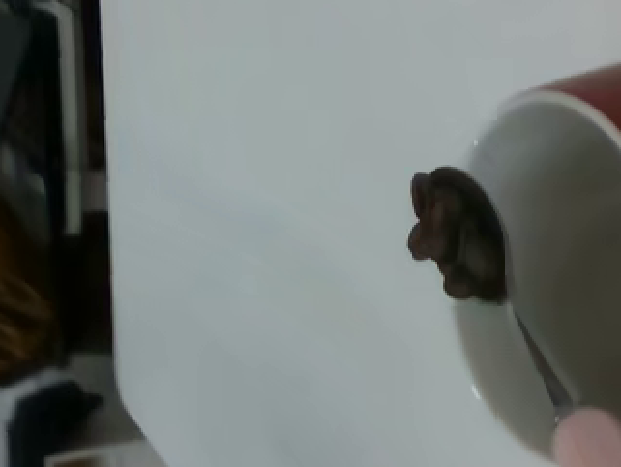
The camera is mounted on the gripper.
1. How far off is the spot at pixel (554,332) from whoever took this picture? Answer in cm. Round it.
approx. 27 centimetres
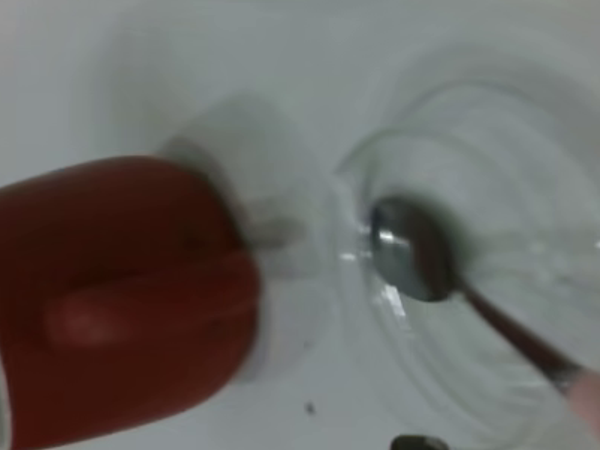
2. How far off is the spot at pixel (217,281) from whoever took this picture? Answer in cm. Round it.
approx. 26 centimetres
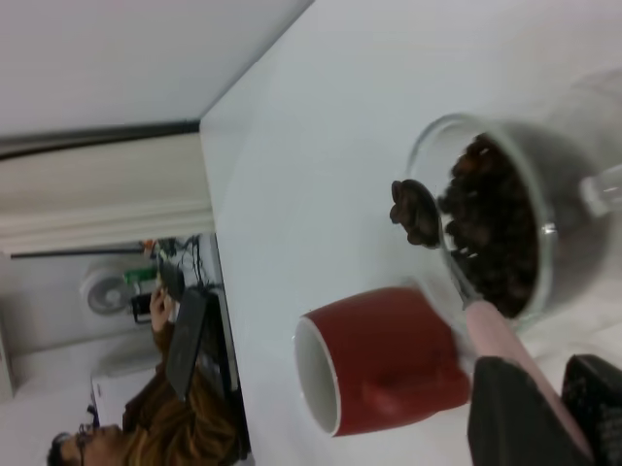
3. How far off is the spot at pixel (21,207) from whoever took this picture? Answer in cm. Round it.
approx. 90 centimetres
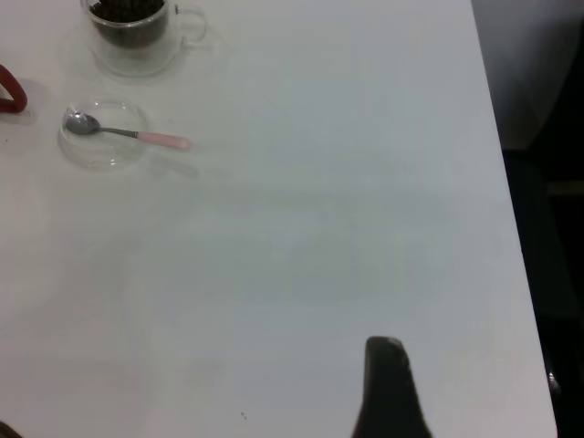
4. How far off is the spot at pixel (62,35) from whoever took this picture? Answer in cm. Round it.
approx. 62 centimetres
